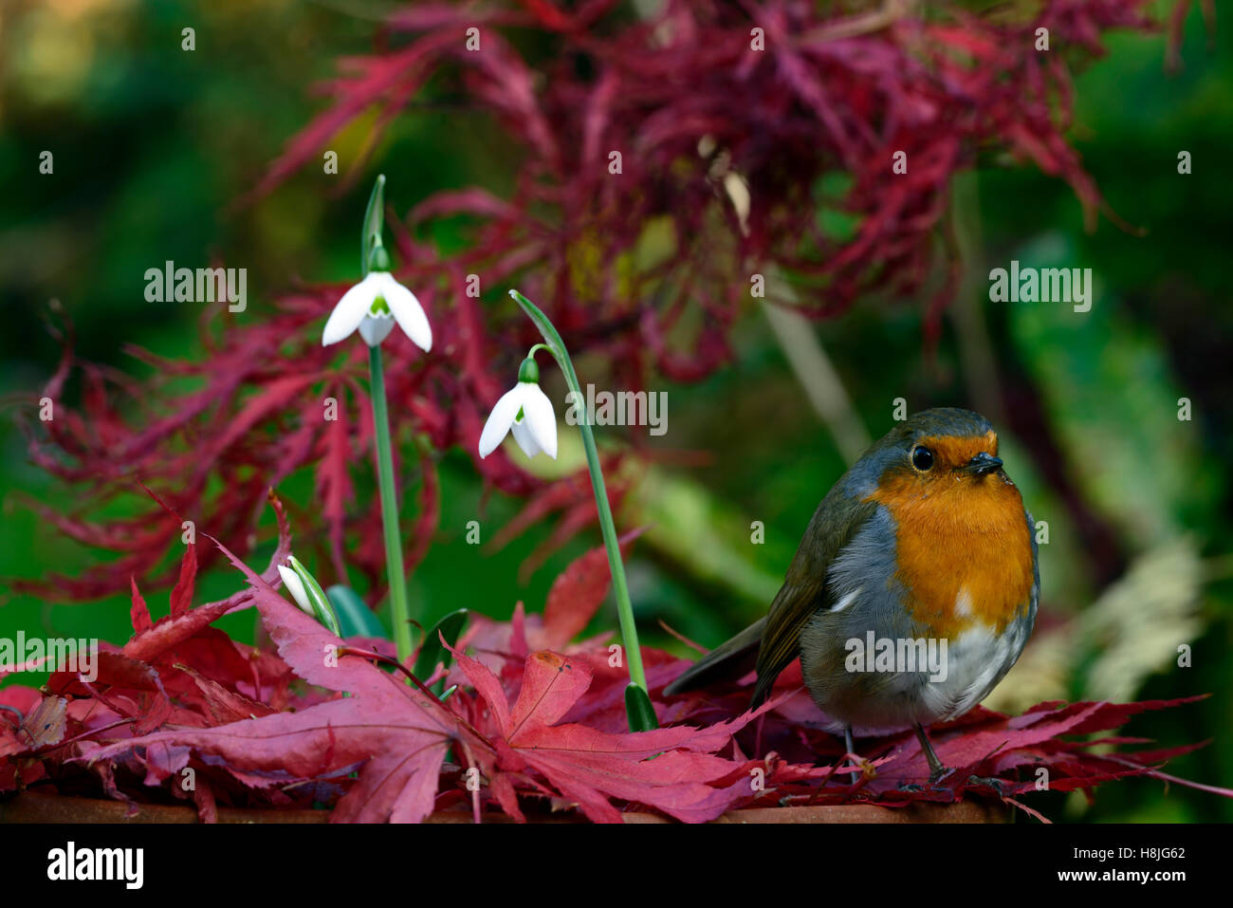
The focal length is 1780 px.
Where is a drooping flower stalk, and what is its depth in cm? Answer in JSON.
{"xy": [374, 329], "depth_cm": 47.6}
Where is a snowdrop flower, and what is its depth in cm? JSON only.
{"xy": [378, 310], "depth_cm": 46.6}
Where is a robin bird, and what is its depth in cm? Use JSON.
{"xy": [901, 586], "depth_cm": 49.7}
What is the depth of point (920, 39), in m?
0.651
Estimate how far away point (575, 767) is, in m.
0.412
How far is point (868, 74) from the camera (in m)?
0.636
